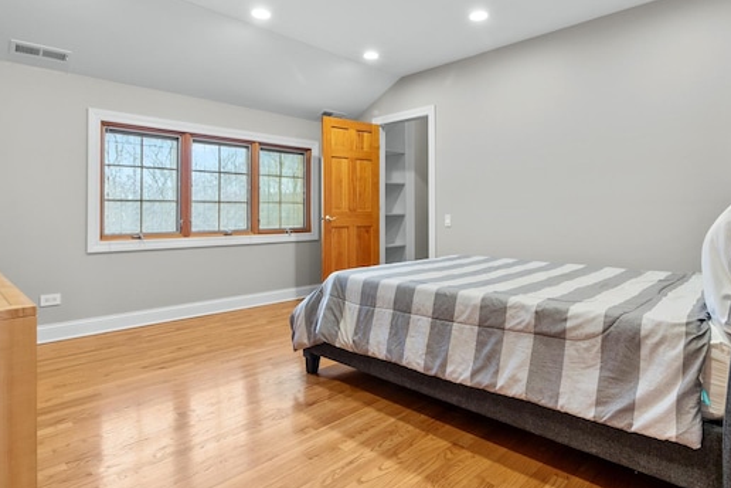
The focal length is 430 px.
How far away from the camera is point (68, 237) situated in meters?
3.68

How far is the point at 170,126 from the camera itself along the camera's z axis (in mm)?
4168

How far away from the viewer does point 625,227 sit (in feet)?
10.6

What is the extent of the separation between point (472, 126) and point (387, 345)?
276 centimetres

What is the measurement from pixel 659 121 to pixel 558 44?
1076mm

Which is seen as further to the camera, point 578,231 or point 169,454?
point 578,231

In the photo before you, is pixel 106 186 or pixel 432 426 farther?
pixel 106 186

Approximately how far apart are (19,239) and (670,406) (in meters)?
4.26

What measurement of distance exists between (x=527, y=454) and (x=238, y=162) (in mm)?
4032

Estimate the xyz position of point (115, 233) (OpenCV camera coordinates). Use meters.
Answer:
(-2.25, -0.10, 4.00)

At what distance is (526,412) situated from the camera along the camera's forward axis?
5.73 ft

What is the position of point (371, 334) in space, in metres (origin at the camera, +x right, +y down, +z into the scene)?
(0.04, 0.47, 2.29)

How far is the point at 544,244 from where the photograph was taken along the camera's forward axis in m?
3.71

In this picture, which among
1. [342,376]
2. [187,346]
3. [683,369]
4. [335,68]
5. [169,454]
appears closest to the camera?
[683,369]

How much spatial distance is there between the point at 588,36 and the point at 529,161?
108cm

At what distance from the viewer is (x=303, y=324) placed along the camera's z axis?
2.63 meters

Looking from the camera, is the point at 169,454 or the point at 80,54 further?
the point at 80,54

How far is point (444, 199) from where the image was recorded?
4.45 meters

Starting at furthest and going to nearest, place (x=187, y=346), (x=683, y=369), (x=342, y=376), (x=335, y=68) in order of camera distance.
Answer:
(x=335, y=68) > (x=187, y=346) > (x=342, y=376) > (x=683, y=369)

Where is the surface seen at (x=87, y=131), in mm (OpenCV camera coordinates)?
(-2336, -952, 3717)

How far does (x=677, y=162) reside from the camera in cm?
296

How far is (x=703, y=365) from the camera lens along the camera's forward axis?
1321 millimetres

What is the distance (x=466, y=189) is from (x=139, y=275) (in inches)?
126
